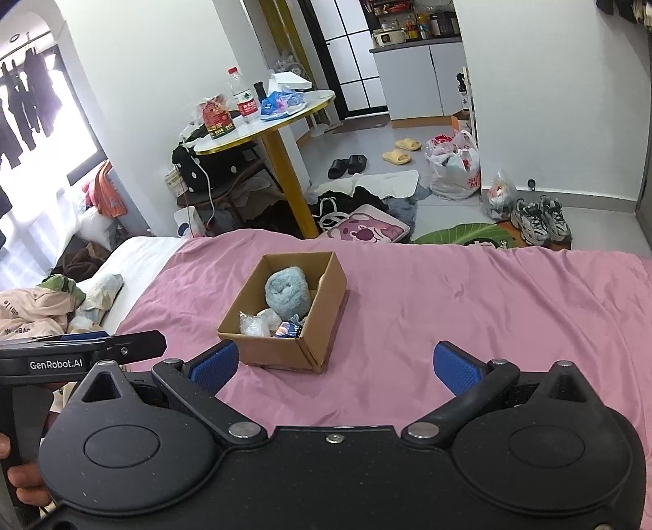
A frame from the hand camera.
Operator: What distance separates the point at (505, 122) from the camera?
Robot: ~107.2 cm
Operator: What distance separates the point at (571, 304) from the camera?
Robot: ~36.4 cm
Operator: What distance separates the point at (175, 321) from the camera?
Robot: ~63.6 cm
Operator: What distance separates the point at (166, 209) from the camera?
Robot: ~149.2 cm
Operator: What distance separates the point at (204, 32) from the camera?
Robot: ~113.3 cm
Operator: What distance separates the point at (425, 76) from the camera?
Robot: ~196.3 cm
